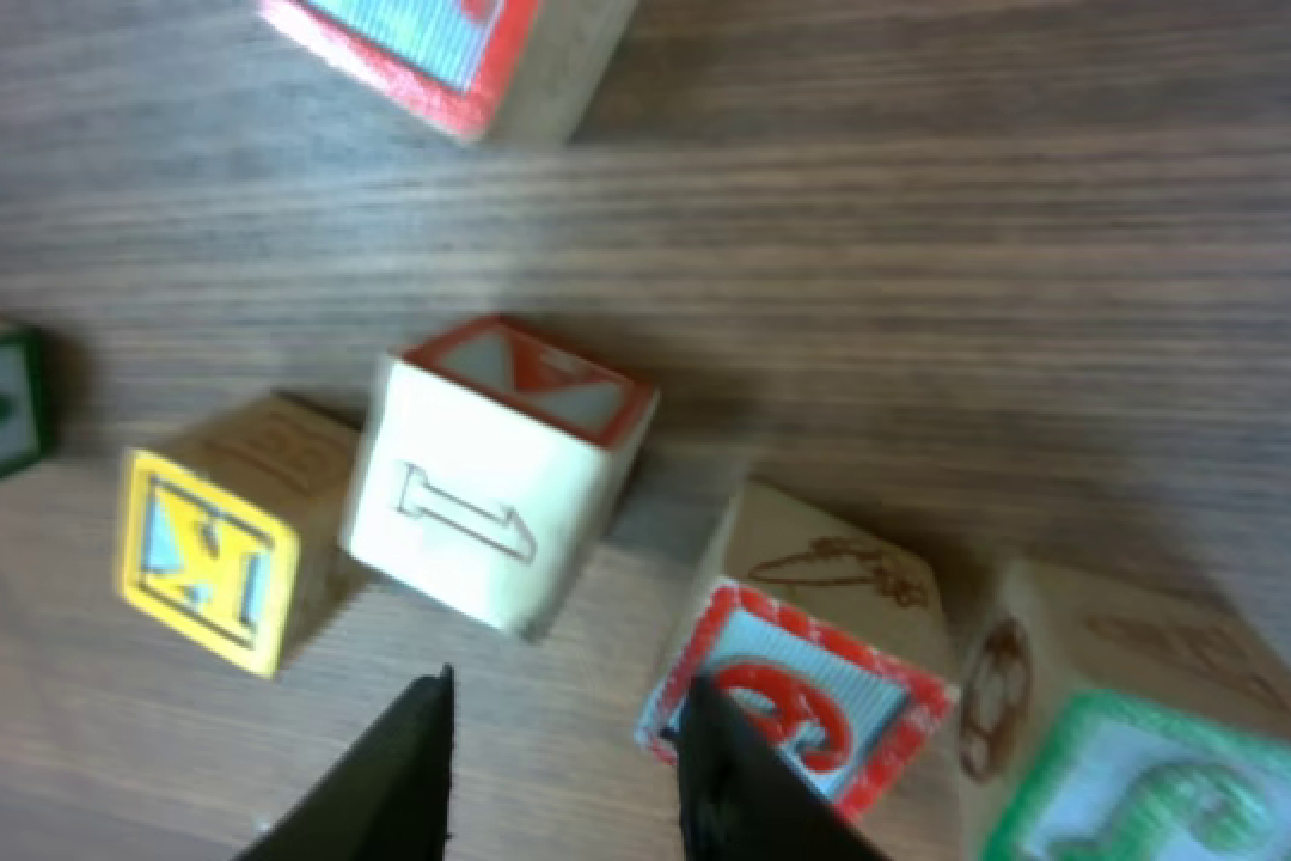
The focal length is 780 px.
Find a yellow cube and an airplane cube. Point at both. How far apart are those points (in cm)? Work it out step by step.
Yellow cube: at (237, 572), depth ≈ 11.4 cm
Airplane cube: at (510, 422), depth ≈ 9.0 cm
Difference in the image plane ≈ 4.7 cm
Depth difference = 11.4 − 9.0 = 2.4 cm
Distance = √(difference in the image plane² + depth difference²) = √(4.7² + 2.4²) = 5.3 cm
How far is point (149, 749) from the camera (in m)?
0.19
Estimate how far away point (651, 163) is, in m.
0.11
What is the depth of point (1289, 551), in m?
0.10
